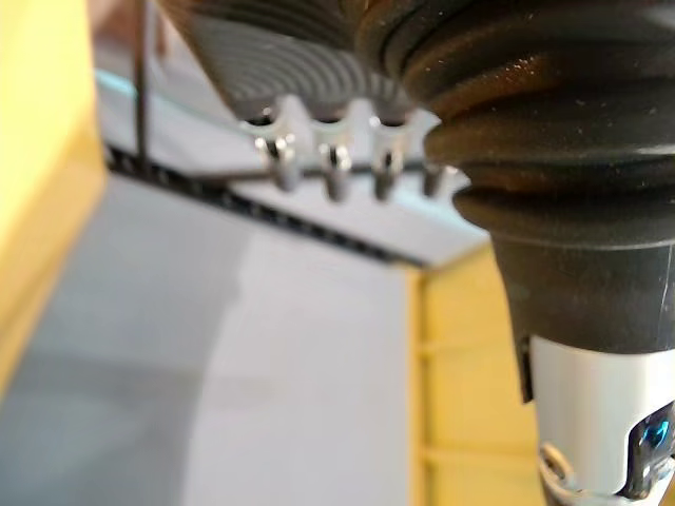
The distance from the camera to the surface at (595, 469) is eight centimetres.
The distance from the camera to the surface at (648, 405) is six centimetres.
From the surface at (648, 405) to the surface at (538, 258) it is four centimetres.
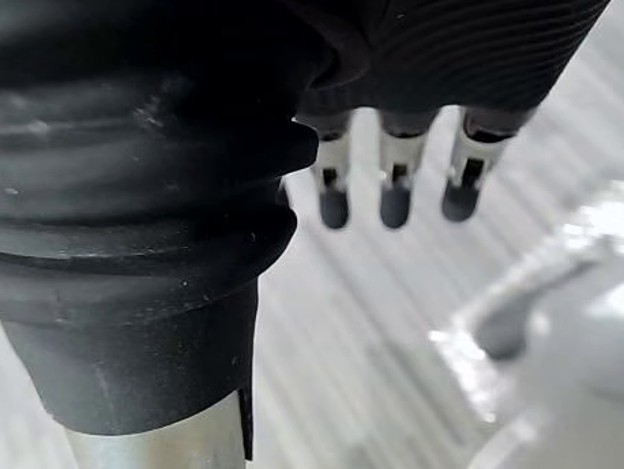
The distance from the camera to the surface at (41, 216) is six centimetres.
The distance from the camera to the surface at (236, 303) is seven centimetres.
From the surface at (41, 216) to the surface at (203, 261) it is two centimetres.
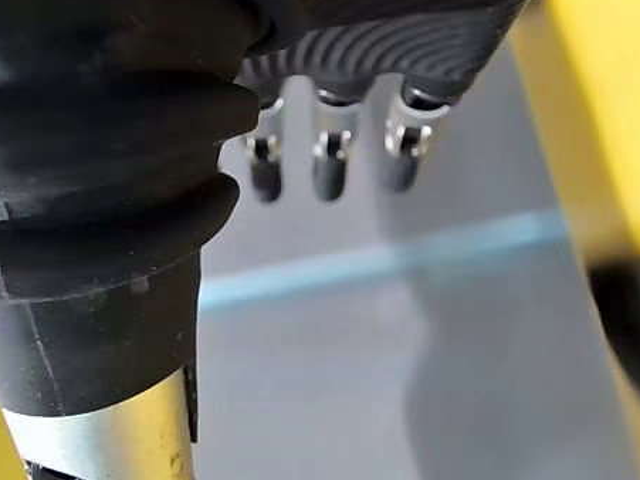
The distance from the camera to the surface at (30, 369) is seven centimetres.
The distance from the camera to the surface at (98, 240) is six centimetres.
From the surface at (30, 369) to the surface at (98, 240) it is three centimetres.
